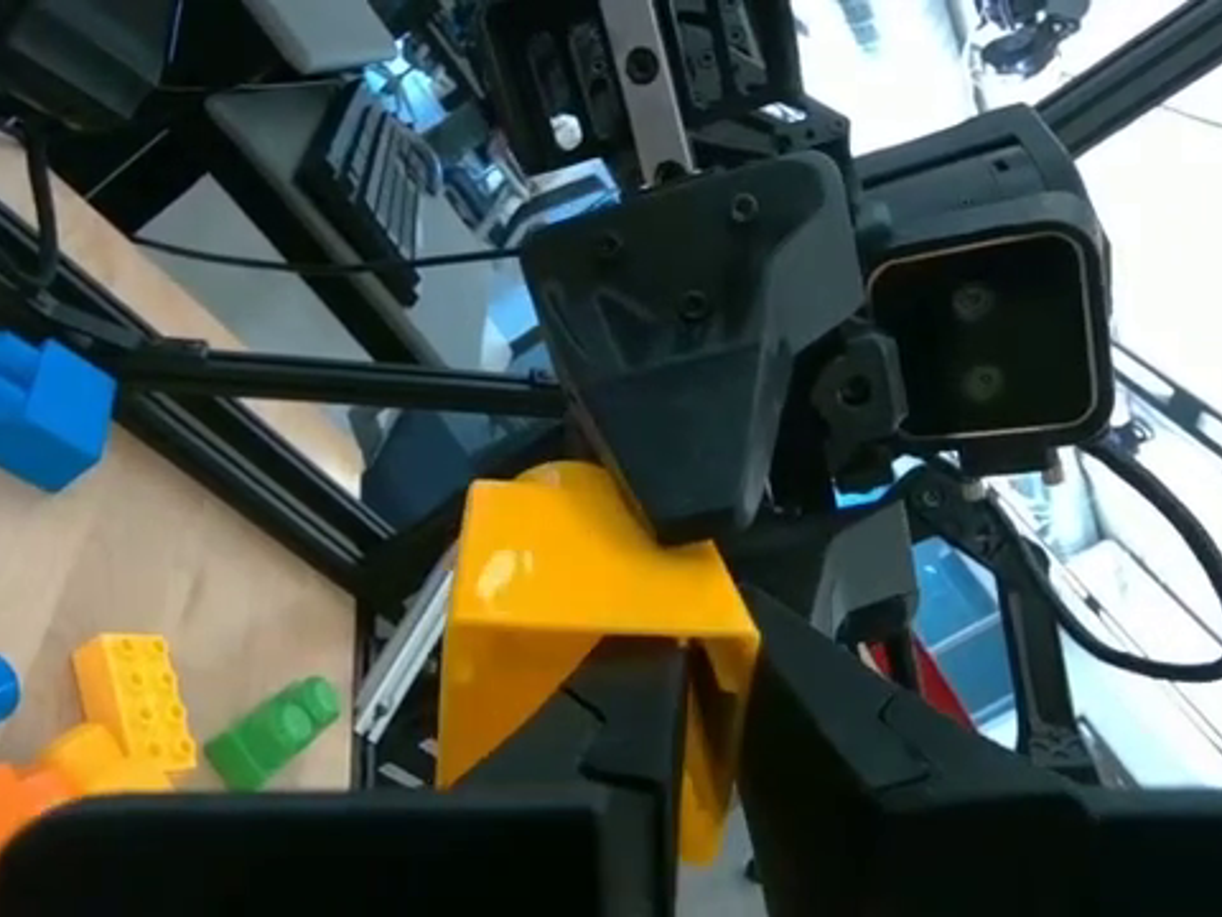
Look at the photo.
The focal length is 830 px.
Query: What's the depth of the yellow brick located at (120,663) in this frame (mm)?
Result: 350
